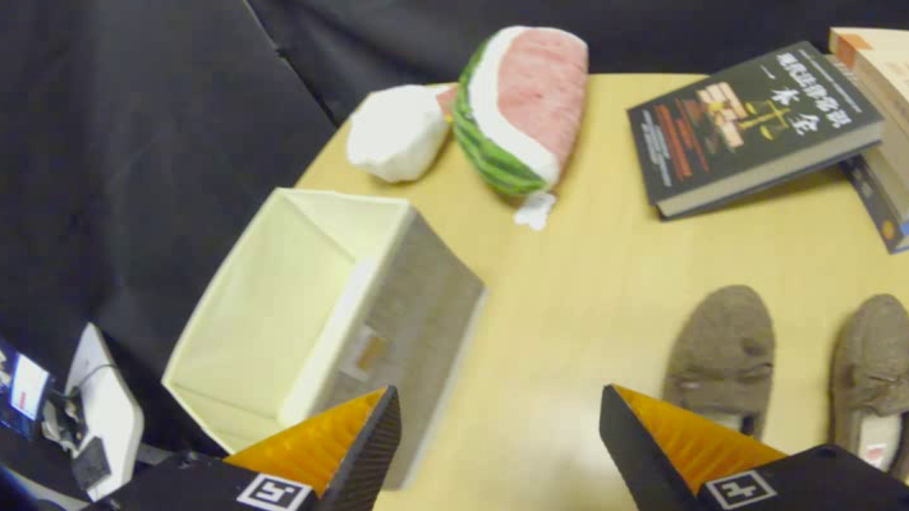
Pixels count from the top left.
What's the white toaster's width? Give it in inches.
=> no white toaster visible
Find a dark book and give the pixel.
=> (747, 124)
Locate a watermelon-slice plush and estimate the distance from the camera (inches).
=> (518, 109), 17.0 inches
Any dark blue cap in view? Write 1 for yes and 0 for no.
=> 0
